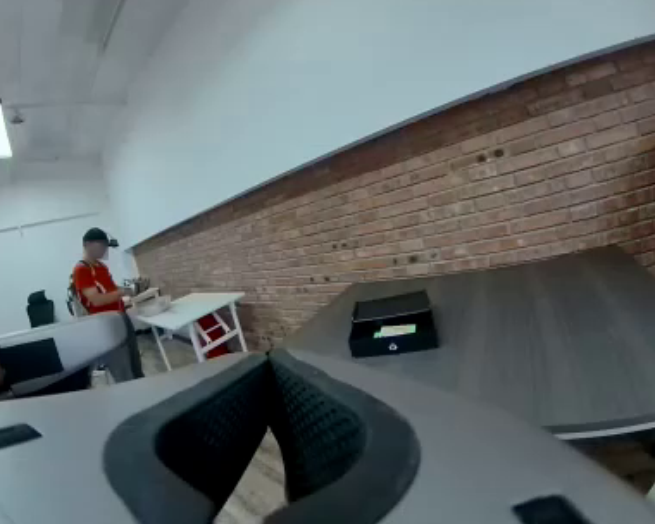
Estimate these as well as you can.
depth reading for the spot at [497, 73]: 0.72 m
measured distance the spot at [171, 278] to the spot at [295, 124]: 2.41 m
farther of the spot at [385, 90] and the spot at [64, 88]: The spot at [64, 88]
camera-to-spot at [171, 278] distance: 2.69 m
